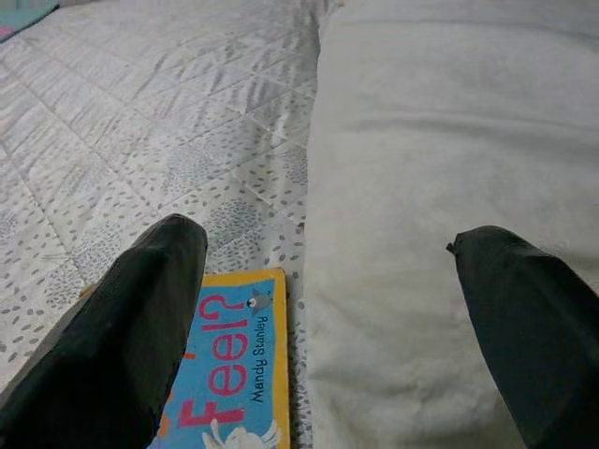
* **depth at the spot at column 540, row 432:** 3 in
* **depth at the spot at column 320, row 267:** 9 in
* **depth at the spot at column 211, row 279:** 14 in
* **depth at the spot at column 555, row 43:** 9 in
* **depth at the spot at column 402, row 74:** 10 in
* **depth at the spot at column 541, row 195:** 7 in
